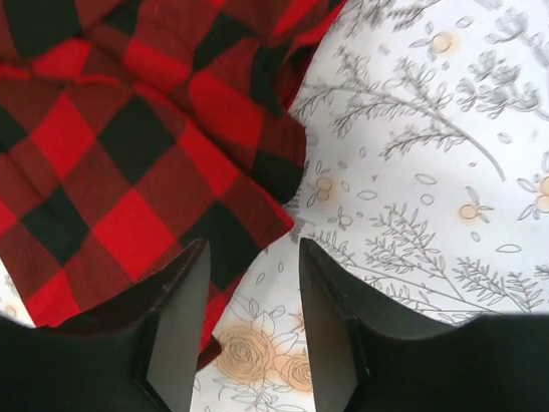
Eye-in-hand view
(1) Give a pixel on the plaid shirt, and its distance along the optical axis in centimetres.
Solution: x=86, y=142, 23.0 cm
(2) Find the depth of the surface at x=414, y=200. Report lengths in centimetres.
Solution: 21.9 cm
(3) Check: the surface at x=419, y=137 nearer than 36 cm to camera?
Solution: yes
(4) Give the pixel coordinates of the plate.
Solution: not in view
